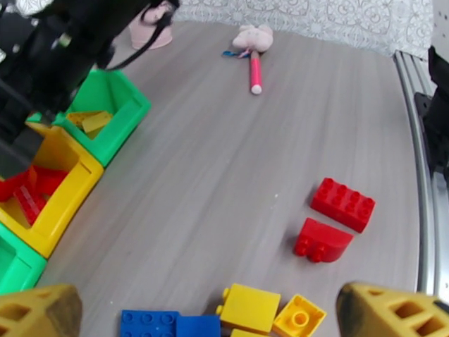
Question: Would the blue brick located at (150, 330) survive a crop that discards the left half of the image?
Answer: no

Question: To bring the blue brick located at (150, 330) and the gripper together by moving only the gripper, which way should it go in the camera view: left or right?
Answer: left

